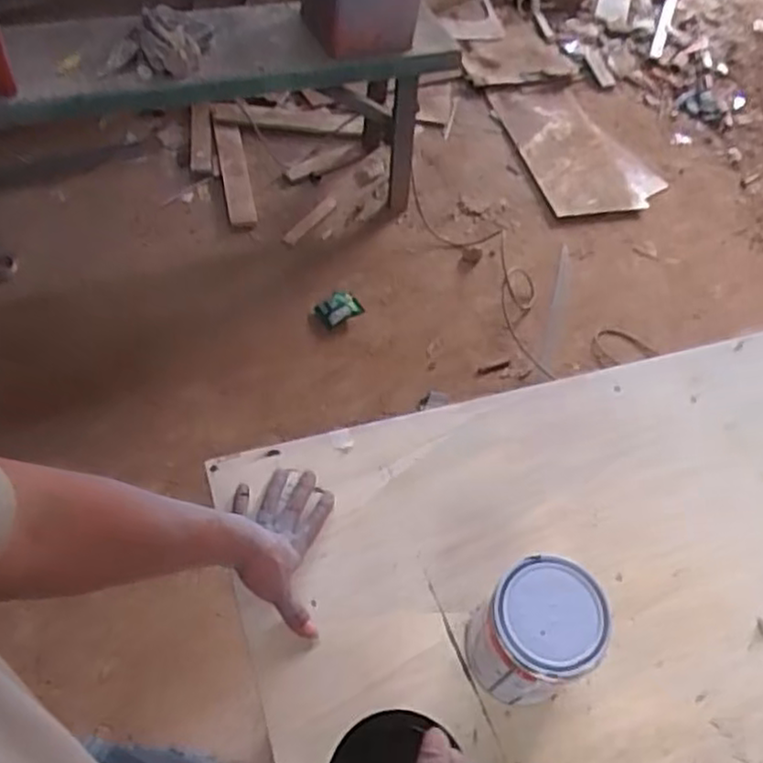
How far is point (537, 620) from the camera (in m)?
0.63
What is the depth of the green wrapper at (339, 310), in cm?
196.8
